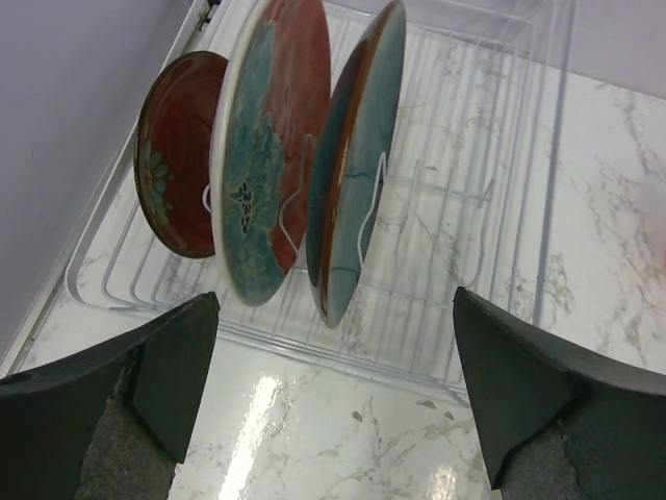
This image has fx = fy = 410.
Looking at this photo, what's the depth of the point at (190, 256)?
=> About 31.5cm.
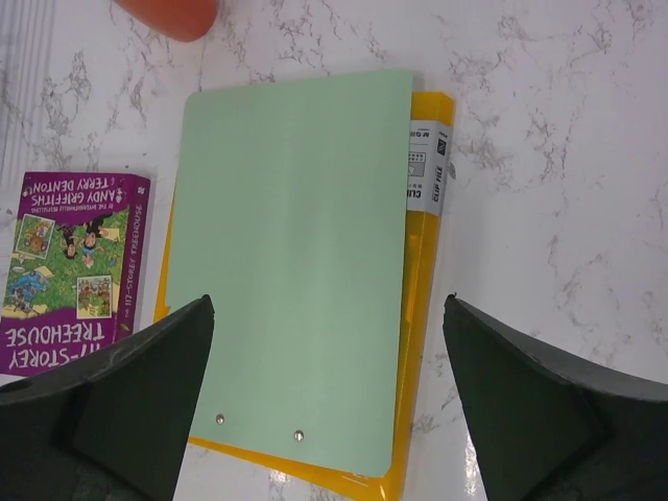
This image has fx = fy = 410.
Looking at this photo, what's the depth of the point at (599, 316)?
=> About 28.5cm.
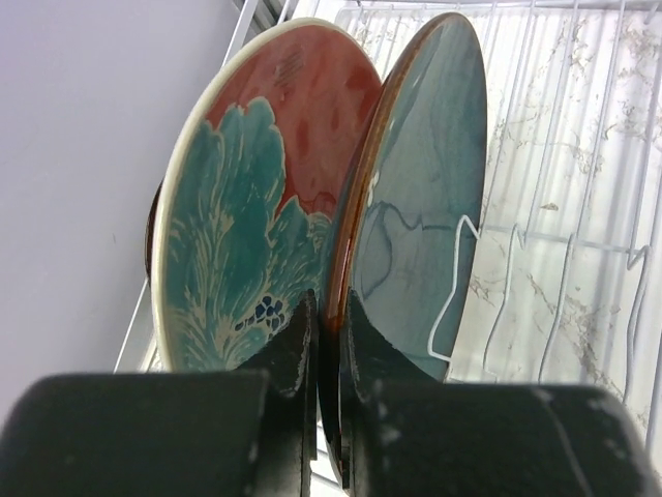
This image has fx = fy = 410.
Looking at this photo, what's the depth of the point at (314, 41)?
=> About 17.9cm.
